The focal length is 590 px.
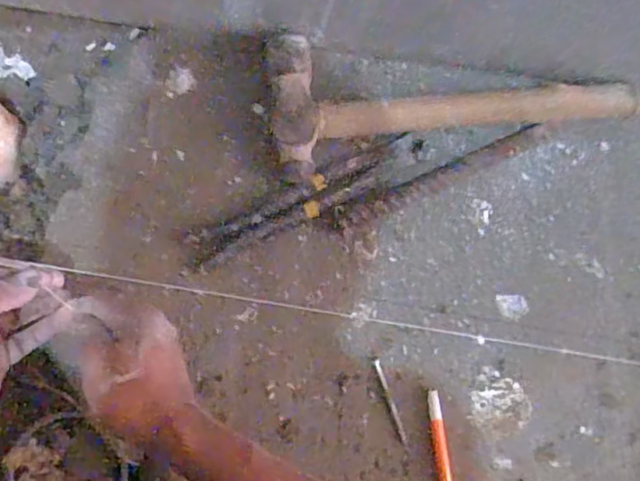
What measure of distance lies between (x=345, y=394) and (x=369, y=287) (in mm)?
91

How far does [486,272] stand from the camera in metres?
0.509

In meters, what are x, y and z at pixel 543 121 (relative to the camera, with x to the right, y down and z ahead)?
(0.189, -0.101, 0.513)

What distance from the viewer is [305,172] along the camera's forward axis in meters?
0.499

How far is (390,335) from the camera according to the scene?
497mm

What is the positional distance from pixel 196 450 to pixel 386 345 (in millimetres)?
181

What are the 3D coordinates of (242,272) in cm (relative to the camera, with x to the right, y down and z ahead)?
(-6.5, 2.7, 49.8)

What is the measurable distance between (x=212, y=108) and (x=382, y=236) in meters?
0.184

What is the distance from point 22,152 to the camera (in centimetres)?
54.3

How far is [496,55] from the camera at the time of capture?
0.500 metres

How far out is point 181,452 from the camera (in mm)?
491

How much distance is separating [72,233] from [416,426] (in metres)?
0.331

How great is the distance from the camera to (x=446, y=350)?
49.9 centimetres

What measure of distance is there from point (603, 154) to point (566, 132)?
37 millimetres

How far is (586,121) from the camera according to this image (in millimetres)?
513

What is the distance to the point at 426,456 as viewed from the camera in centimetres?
48.7

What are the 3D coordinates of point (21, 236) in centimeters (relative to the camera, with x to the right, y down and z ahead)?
(-26.8, -0.3, 52.0)

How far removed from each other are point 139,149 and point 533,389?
1.279 ft
